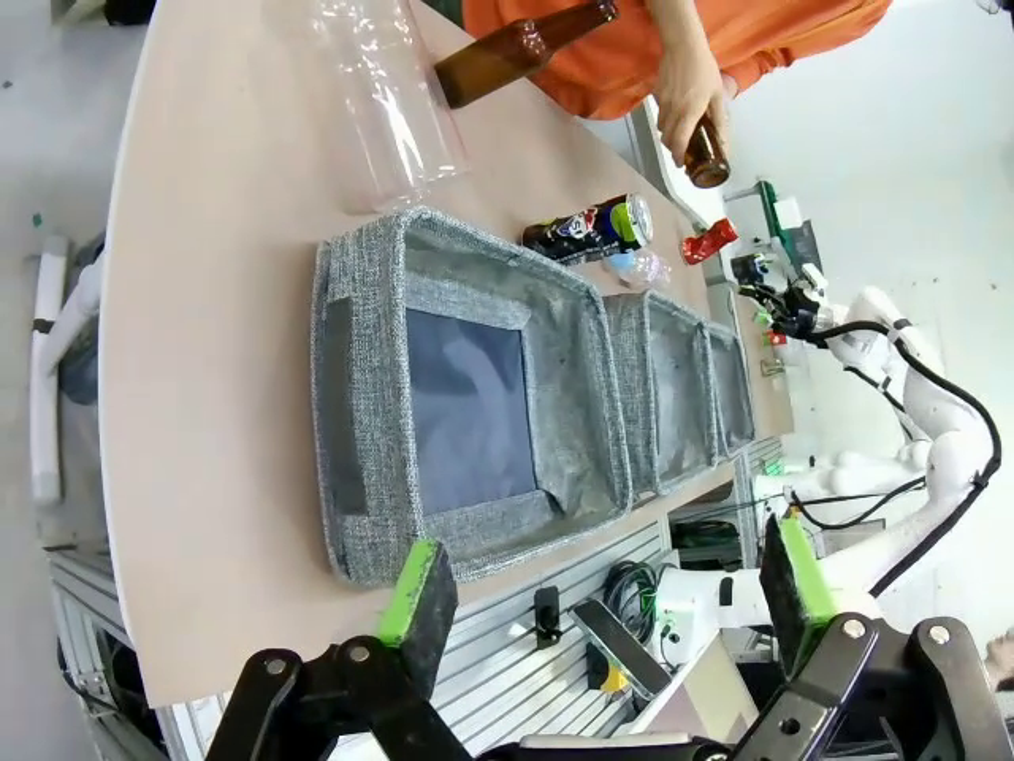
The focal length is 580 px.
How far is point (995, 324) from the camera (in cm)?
257.7
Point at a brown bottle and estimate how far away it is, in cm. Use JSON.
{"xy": [518, 48], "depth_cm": 46.6}
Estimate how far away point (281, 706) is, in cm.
8.3
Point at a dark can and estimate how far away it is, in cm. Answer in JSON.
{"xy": [610, 229], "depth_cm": 54.7}
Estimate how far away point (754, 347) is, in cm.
213.3
